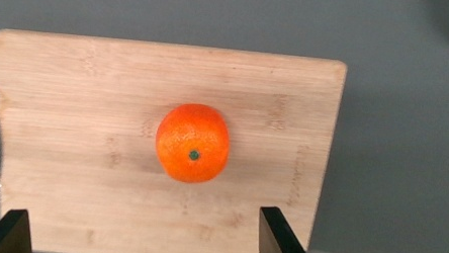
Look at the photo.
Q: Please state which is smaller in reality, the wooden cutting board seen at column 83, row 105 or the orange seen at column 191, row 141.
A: the orange
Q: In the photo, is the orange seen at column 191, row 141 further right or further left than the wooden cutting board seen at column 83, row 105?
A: right
